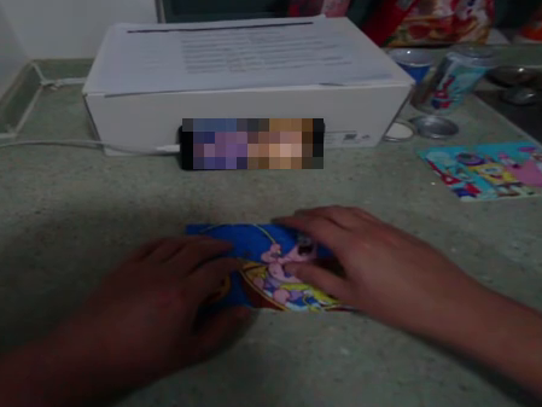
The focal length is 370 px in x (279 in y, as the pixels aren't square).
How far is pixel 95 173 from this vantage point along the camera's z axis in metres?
0.42

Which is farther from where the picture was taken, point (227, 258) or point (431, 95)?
point (431, 95)

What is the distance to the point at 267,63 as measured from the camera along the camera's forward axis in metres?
0.40

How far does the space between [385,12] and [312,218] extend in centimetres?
50.5

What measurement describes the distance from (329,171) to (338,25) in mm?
271

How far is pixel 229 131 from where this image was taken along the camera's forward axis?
394 mm

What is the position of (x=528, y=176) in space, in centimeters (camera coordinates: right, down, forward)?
(28.6, -4.6, 49.0)

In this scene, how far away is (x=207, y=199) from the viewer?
412 mm

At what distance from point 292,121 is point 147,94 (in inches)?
6.39

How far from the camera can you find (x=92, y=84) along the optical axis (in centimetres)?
34.1

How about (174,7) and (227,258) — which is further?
(174,7)

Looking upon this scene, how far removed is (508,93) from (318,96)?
1.192 feet

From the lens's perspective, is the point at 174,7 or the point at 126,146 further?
the point at 174,7

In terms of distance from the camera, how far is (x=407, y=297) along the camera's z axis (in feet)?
0.96

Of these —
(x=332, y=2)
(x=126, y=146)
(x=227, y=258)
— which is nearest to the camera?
(x=227, y=258)

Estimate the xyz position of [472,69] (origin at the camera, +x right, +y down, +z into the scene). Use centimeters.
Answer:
(25.3, -22.4, 49.5)

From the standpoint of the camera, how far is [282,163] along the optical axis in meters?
0.43

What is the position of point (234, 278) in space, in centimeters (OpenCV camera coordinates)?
(-3.5, 8.6, 35.6)

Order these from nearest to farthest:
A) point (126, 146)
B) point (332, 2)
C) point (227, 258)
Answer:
point (227, 258), point (126, 146), point (332, 2)

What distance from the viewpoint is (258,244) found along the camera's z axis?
1.241 ft

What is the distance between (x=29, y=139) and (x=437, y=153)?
53.2cm

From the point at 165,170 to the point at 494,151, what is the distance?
0.41 metres

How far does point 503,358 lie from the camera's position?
10.97 inches
